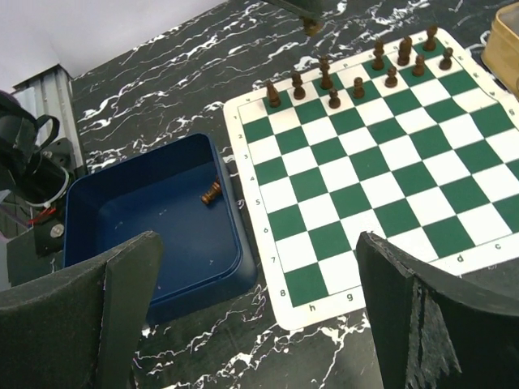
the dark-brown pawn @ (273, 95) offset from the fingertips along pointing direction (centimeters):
32
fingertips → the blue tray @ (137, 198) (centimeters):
35
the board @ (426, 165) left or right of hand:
right
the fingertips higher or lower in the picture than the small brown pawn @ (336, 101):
lower
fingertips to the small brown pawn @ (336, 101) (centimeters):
35
